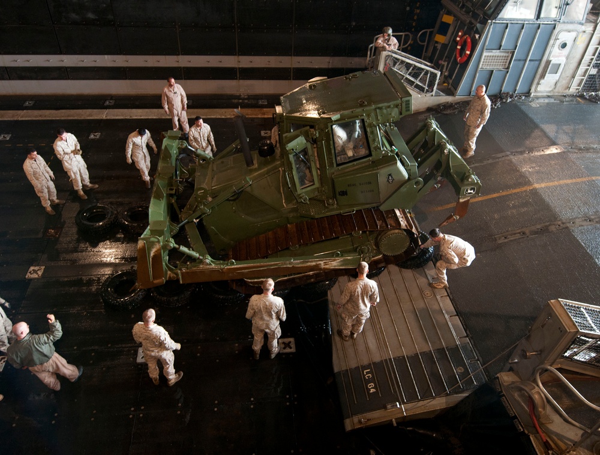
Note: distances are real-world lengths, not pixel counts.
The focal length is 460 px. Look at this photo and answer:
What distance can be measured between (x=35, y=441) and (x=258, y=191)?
491 centimetres

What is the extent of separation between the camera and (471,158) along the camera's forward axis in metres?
10.9

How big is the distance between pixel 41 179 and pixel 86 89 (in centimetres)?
524

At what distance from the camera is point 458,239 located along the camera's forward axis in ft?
24.7

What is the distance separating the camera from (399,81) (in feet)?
25.9

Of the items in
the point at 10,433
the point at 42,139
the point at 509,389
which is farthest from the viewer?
the point at 42,139

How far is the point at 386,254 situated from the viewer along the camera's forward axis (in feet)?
25.3

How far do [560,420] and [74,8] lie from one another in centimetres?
1393

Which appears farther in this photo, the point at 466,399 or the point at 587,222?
the point at 587,222

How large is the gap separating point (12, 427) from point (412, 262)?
22.4 feet

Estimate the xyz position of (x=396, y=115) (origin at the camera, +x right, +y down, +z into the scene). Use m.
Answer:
(1.59, -1.84, 7.52)

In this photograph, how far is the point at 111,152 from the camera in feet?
37.7

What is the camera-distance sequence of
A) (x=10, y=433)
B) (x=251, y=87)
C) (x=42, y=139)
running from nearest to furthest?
(x=10, y=433) → (x=42, y=139) → (x=251, y=87)

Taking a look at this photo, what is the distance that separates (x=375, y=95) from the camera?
7.54 m

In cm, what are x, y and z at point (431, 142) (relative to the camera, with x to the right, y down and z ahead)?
(249, -161, 864)

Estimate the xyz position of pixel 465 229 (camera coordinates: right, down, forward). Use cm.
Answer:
(336, 3, 925)

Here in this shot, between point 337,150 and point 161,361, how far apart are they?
424 centimetres

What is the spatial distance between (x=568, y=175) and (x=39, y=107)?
13852 mm

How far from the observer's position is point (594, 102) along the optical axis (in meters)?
12.7

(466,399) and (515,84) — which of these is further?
(515,84)

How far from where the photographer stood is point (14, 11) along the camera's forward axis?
39.6 feet

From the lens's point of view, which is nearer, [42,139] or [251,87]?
[42,139]

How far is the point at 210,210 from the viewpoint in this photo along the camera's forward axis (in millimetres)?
7668
